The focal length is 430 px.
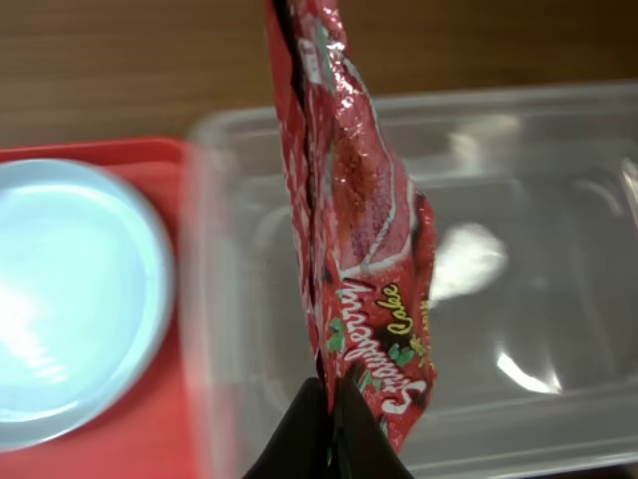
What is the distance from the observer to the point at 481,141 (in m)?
0.285

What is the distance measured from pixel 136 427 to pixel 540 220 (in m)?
0.314

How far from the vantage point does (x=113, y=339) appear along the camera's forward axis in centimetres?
28.5

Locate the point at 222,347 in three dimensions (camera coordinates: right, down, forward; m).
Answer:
(-0.050, 0.056, 0.226)

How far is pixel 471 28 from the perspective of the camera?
366 mm

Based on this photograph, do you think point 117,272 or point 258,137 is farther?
point 117,272

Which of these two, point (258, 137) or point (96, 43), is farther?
point (96, 43)

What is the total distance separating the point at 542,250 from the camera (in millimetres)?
311

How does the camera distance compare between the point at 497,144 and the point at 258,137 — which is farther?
the point at 497,144

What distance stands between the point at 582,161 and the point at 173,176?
31.0cm

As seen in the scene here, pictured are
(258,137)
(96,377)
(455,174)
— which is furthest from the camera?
(455,174)

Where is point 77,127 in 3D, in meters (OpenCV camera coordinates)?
(-0.183, -0.085, 0.329)

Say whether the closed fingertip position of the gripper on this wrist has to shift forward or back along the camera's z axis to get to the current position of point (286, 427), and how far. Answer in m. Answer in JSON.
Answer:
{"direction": "back", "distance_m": 0.026}

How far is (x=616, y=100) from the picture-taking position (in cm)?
23.5

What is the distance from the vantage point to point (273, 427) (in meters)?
0.276

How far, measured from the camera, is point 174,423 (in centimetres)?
27.6

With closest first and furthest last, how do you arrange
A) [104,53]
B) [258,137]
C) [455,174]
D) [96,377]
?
[258,137]
[96,377]
[455,174]
[104,53]

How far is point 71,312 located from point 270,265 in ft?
0.446

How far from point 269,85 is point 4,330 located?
0.254m

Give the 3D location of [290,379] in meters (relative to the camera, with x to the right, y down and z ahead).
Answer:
(-0.019, 0.093, 0.285)

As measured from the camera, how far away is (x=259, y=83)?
344 millimetres

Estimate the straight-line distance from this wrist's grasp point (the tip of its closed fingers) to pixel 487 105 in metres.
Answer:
0.197

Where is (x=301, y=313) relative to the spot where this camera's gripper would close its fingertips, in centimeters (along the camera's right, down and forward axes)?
(-1.4, 1.6, 20.0)

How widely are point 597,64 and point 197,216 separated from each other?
1.186 feet

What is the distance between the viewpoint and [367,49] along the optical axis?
0.355 metres

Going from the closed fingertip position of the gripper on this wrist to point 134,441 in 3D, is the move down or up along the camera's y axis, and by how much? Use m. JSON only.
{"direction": "down", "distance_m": 0.092}

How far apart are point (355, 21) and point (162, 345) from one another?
0.298m
